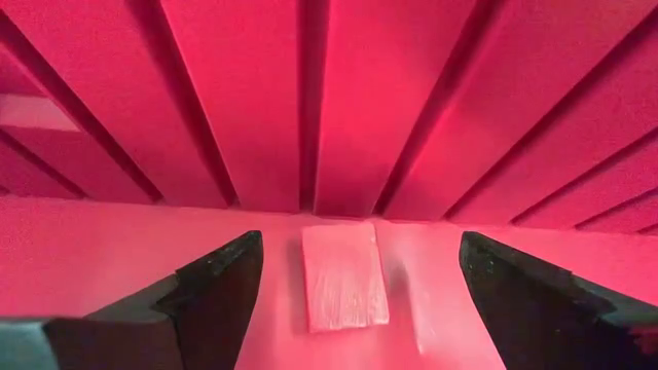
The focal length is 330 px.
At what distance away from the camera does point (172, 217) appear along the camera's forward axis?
0.493 ft

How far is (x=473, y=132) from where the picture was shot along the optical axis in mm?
96

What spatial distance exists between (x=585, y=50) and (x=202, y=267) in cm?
9.8

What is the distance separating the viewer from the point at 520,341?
7.8 cm

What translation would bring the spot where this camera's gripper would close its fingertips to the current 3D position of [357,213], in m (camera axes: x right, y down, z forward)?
(0.001, -0.008, 0.040)

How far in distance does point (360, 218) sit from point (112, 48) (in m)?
0.11

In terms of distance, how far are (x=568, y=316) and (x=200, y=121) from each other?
10.2 cm

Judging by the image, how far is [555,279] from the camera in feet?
0.23

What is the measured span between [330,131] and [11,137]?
0.10 meters

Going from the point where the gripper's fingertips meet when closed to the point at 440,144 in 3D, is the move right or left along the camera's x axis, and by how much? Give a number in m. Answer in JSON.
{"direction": "right", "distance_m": 0.023}

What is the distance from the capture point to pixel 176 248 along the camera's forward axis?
14.4 cm

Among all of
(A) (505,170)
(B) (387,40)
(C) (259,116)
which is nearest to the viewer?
(B) (387,40)

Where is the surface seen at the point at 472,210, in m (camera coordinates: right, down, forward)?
(0.062, 0.010, 0.146)

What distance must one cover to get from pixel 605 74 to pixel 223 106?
9.4 centimetres

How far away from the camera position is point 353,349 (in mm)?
132

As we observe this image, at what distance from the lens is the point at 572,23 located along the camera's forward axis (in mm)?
65

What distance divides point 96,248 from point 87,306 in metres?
0.02

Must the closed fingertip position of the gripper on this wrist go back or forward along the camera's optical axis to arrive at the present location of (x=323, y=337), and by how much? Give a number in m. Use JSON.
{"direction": "forward", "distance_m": 0.024}

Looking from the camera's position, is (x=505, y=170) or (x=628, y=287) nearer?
(x=505, y=170)

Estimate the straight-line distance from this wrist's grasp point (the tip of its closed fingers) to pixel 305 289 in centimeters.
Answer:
3.3

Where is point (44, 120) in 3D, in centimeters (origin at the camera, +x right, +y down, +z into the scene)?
(-8.5, -2.0, 9.7)

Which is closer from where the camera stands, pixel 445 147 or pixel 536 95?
pixel 536 95

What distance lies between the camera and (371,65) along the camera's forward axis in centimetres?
7.4

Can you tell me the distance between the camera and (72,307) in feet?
0.43

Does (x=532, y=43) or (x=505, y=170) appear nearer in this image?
(x=532, y=43)

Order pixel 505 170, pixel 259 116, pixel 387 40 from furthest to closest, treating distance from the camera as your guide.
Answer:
pixel 505 170 > pixel 259 116 > pixel 387 40

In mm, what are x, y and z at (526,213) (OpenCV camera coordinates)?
(89, 11, 151)
